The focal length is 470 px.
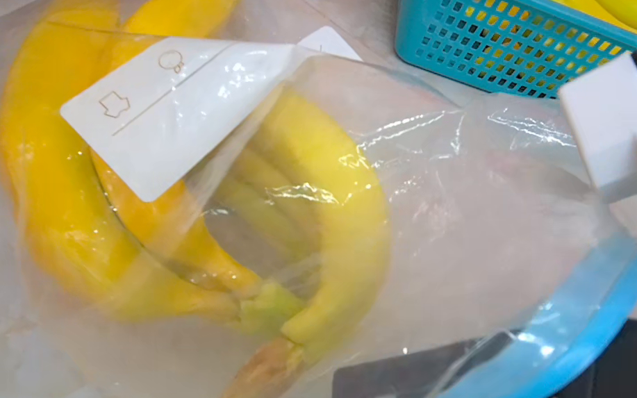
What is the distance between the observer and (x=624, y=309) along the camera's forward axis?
0.306 ft

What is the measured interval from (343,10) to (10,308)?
1.236 feet

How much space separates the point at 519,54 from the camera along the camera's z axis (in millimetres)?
416

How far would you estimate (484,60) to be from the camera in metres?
0.43

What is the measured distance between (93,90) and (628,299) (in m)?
0.18

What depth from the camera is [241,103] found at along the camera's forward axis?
0.585ft

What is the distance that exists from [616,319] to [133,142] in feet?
0.51

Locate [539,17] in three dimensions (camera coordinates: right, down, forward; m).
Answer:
(0.179, -0.136, 0.381)

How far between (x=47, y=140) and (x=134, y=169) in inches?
1.49

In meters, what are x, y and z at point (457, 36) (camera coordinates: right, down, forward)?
(0.124, -0.132, 0.419)

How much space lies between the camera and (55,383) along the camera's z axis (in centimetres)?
22.5

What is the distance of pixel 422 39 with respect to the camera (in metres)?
0.43

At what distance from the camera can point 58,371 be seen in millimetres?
228

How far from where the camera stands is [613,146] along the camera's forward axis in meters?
0.12

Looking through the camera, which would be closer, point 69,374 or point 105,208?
point 105,208

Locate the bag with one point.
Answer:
[517,371]
